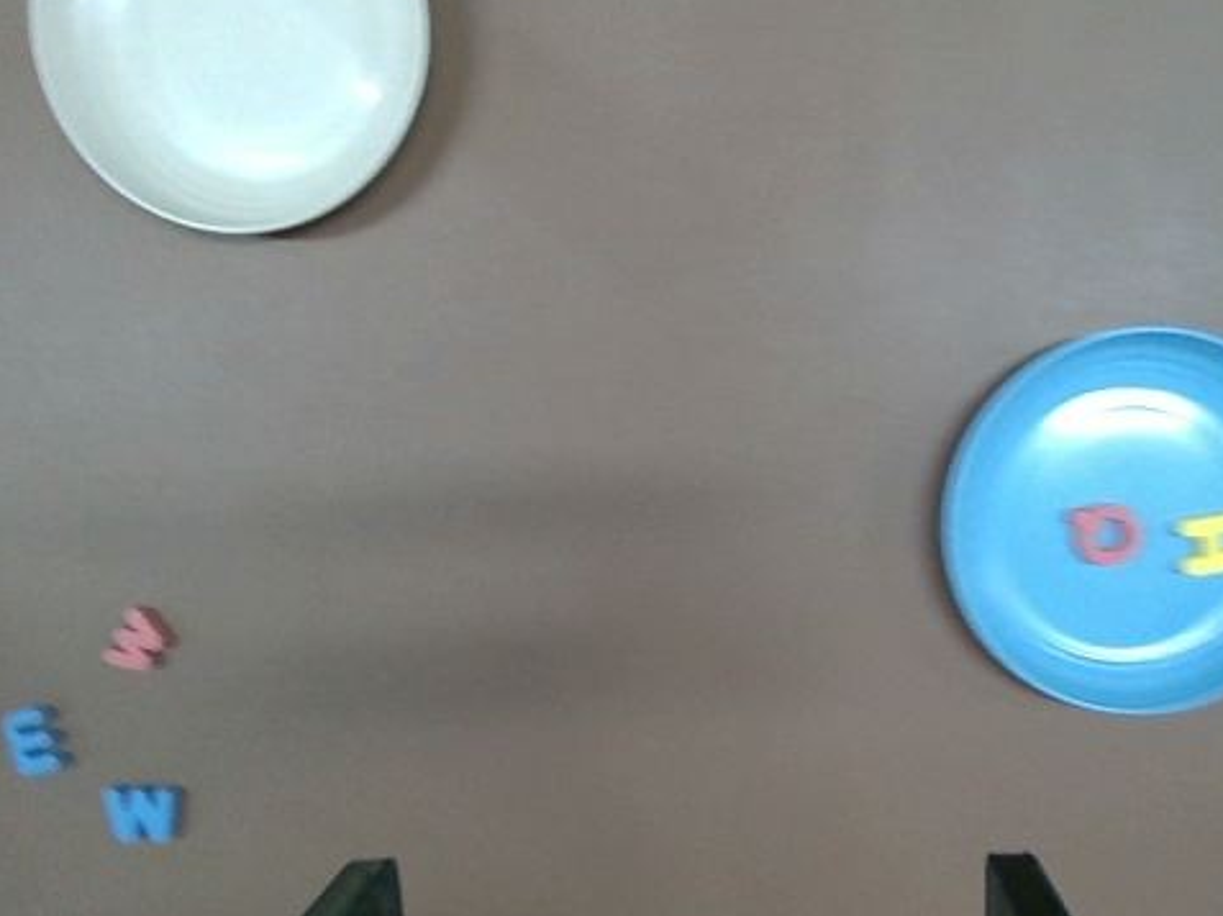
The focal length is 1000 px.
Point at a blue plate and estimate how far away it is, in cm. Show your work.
Location: (1147, 519)
Edge pixels: (1144, 329), (1144, 712)
Size in the image = 712 - 329 = 383 px
Actual size ≈ 19.6 cm
Distance = focal length · actual size / size in the image = 1000 · 19.6 / 383 = 51.2 cm
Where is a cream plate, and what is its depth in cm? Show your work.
Location: (229, 37)
Edge pixels: (34, 61), (426, 61)
Size in the image = 426 - 34 = 392 px
Actual size ≈ 20.2 cm
Distance = focal length · actual size / size in the image = 1000 · 20.2 / 392 = 51.5 cm
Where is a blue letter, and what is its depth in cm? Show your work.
Location: (144, 812)
Edge pixels: (108, 814), (178, 814)
Size in the image = 178 - 108 = 70 px
Actual size ≈ 4.1 cm
Distance = focal length · actual size / size in the image = 1000 · 4.1 / 70 = 58.6 cm
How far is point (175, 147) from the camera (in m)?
0.515
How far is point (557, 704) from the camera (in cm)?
54.9
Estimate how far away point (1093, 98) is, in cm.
49.9
